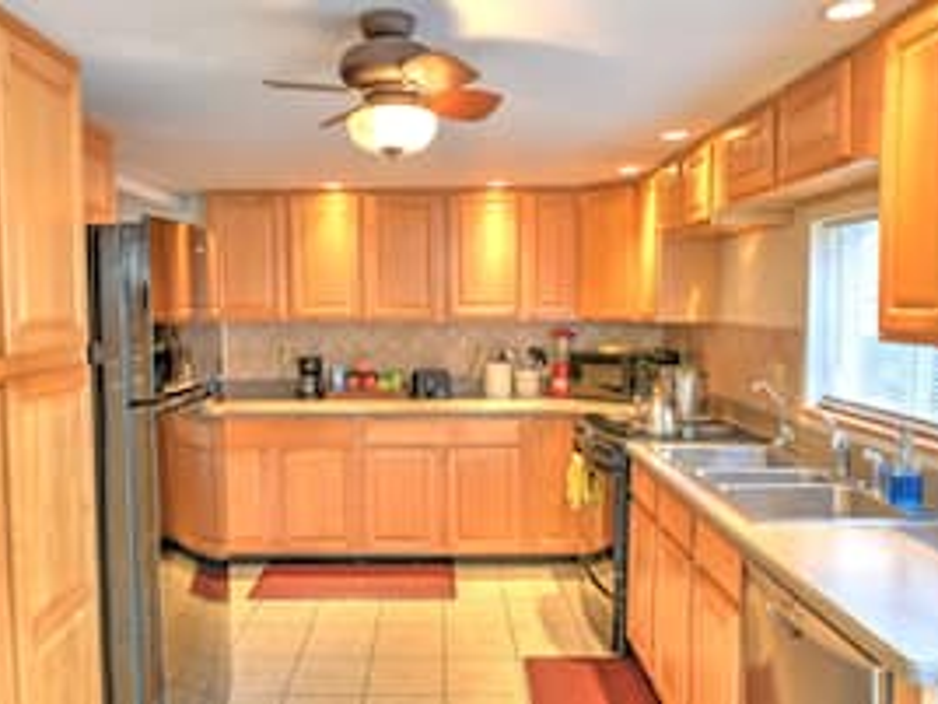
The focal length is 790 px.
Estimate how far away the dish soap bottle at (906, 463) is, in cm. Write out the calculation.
Edge pixels: (904, 428), (904, 508)
True size: about 22.6 cm
Apparent size = 508 - 428 = 80 px
Distance = focal length * true size / apparent size = 790 * 22.6 / 80 = 223.2 cm
